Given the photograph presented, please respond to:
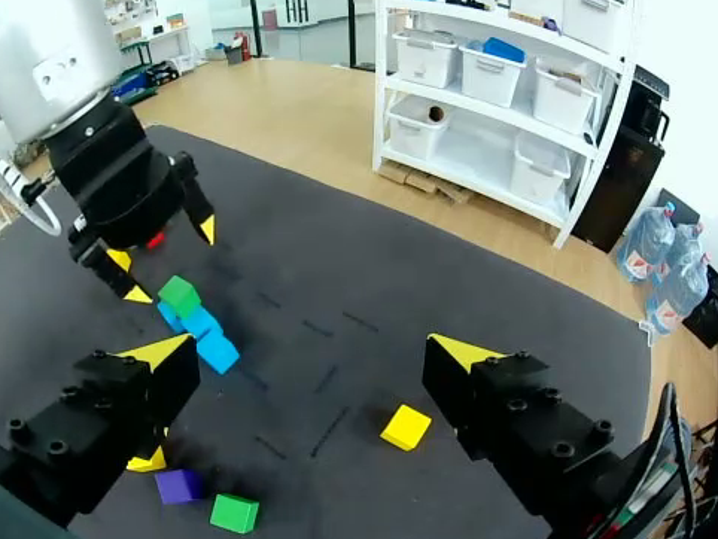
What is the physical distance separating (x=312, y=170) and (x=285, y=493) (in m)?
1.61

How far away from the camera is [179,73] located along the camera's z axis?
2.68 m

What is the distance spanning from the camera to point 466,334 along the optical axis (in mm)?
328

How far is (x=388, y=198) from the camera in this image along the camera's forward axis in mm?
1506

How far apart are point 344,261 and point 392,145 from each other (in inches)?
51.79

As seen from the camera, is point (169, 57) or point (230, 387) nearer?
point (230, 387)

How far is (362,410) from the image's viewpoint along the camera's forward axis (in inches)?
10.90

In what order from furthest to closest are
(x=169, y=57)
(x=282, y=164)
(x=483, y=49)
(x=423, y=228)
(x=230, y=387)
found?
1. (x=169, y=57)
2. (x=282, y=164)
3. (x=483, y=49)
4. (x=423, y=228)
5. (x=230, y=387)

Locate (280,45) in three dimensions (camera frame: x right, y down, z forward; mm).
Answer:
(-841, -2546, 2852)

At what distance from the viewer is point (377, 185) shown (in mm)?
1568

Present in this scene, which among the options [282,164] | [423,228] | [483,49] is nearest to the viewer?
[423,228]

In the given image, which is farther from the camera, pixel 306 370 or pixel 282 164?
pixel 282 164

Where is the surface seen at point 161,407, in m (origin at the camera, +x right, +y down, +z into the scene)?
(-0.054, 0.042, 0.071)

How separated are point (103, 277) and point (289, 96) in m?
2.57

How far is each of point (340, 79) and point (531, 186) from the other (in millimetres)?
2141

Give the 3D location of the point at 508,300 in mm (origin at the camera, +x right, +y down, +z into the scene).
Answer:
(183, 41, 354)

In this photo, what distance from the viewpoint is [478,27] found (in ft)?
3.73

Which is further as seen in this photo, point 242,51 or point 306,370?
point 242,51

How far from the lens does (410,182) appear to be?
157.0 centimetres

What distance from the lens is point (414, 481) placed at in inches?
9.17

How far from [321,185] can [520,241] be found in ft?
3.86

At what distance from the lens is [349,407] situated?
0.28 m

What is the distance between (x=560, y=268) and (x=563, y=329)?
1128 millimetres
